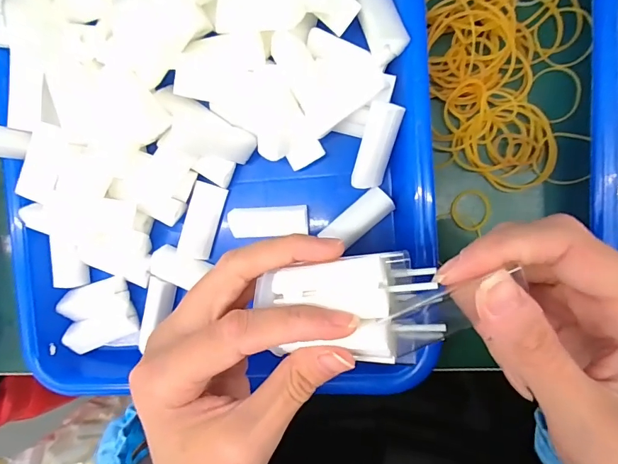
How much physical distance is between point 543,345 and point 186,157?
0.192 meters

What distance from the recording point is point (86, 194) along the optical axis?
0.234m

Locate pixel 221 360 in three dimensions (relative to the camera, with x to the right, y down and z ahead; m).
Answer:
(-0.033, 0.047, 0.148)

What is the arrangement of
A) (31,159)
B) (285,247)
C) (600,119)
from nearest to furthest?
(285,247), (600,119), (31,159)

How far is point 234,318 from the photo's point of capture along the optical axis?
0.148m

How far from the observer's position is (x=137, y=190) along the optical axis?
23.2 centimetres

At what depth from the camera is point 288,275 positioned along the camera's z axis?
0.543 feet

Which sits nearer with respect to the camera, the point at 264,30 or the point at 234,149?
the point at 264,30

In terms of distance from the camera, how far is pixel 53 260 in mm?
249

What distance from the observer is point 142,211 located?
237mm

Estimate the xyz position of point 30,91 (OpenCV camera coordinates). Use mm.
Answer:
(-157, -79, 223)

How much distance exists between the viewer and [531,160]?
0.765 ft

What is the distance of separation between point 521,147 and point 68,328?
299 millimetres

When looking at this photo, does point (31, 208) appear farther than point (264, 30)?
Yes

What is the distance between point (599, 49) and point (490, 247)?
0.455 feet

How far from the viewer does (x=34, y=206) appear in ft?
0.764

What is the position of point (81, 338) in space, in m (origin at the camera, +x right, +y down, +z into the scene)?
(-0.149, 0.070, 0.259)

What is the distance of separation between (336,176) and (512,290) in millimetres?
130

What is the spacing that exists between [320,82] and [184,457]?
0.613 ft

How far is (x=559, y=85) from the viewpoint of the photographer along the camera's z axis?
0.234m

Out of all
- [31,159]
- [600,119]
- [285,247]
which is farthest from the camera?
[31,159]

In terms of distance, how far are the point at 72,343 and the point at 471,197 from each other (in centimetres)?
26.5
